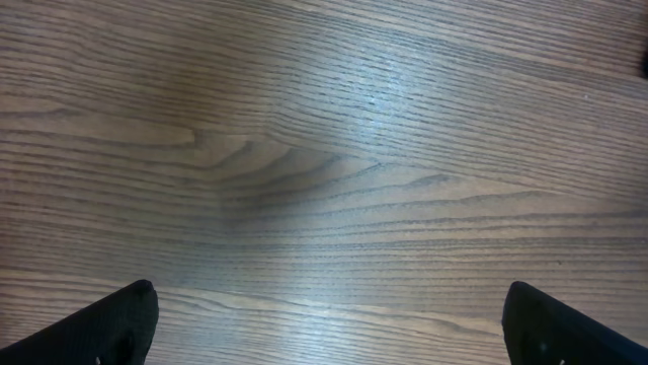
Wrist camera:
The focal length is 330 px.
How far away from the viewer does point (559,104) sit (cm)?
24.7

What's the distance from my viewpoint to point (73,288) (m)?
0.246

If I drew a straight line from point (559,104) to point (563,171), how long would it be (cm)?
5.4

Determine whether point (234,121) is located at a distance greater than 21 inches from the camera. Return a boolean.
false

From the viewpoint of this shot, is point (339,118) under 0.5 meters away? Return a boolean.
true

